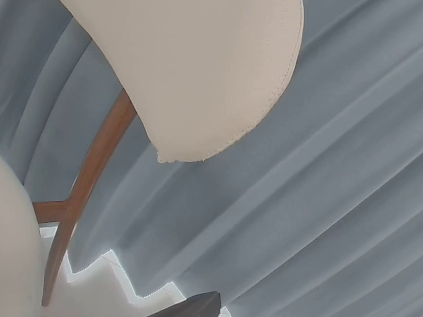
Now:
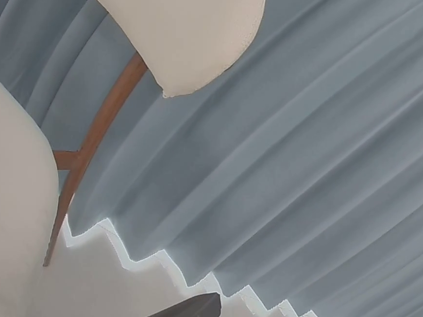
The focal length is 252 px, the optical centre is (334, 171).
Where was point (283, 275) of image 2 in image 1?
[301, 308]
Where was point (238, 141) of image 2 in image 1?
[255, 176]
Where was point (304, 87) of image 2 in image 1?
[332, 117]
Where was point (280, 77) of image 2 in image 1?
[305, 104]
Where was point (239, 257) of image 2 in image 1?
[253, 289]
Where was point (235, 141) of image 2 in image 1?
[252, 176]
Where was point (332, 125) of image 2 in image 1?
[360, 156]
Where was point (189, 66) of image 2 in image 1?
[195, 124]
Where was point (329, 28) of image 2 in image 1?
[361, 47]
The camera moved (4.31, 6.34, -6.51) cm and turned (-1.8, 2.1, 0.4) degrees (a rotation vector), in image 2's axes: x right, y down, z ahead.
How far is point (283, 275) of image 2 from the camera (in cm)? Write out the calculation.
In image 1: (301, 308)
Lens distortion: too large to triangulate
Depth by eye ≈ 92.7 cm
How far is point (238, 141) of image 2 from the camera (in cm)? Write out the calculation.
In image 1: (255, 176)
Lens distortion: too large to triangulate
Depth by eye ≈ 53.7 cm
